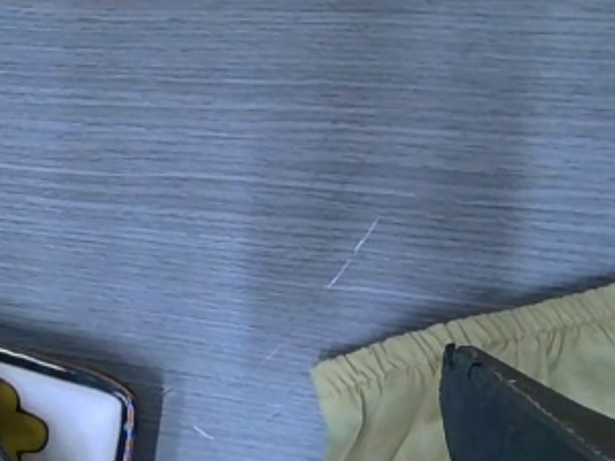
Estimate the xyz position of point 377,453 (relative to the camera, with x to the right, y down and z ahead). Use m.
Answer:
(0.020, 0.065, 0.230)

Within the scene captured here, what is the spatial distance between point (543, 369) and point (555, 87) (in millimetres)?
84

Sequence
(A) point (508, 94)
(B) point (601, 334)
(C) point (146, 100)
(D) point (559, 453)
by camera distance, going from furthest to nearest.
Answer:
(C) point (146, 100) → (A) point (508, 94) → (B) point (601, 334) → (D) point (559, 453)

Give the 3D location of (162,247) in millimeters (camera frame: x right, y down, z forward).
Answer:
(-51, 6, 272)

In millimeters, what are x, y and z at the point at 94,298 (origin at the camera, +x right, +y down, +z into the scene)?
(-77, 24, 278)

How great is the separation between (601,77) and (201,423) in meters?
0.17

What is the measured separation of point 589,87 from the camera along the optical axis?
0.810ft

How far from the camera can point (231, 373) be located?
10.59 inches

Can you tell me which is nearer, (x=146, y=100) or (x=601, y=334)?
(x=601, y=334)

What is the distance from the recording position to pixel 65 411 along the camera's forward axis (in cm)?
26.3

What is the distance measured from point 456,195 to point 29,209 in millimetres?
150

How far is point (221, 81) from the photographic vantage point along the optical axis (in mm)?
267

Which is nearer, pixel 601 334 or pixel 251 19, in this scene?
pixel 601 334

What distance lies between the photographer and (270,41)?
0.866ft

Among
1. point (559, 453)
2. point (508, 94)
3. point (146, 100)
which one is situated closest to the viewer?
point (559, 453)

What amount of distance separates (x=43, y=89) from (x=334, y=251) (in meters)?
0.12

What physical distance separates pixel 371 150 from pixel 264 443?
10.5 centimetres

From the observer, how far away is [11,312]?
0.28 m

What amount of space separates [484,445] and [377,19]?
165 mm

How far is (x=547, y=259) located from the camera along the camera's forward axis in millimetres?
250

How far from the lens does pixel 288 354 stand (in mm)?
265

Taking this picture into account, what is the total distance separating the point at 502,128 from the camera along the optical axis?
251 mm

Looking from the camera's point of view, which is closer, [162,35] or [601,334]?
[601,334]
